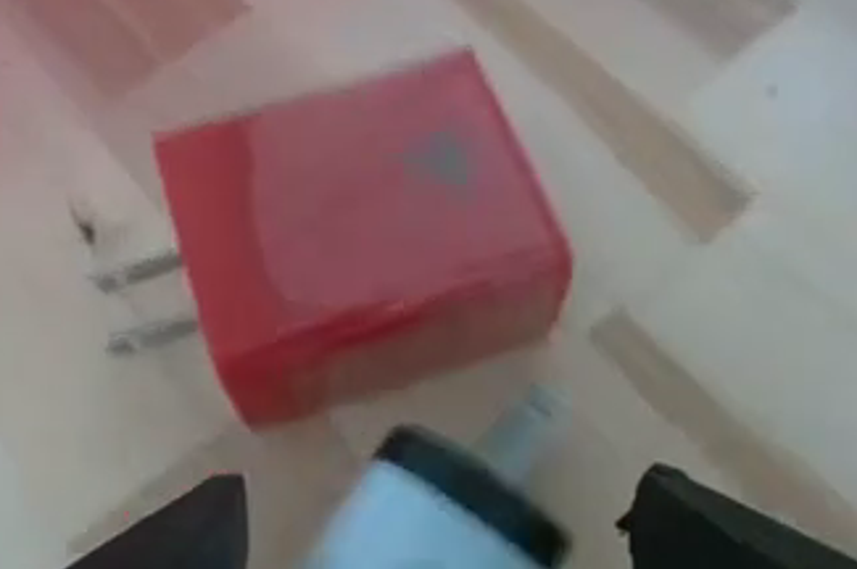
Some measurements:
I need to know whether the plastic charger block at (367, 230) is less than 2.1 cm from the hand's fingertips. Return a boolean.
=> False
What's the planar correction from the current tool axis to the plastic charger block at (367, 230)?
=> Left: 1.0 cm, up: 3.0 cm
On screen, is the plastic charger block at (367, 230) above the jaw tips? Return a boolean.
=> True
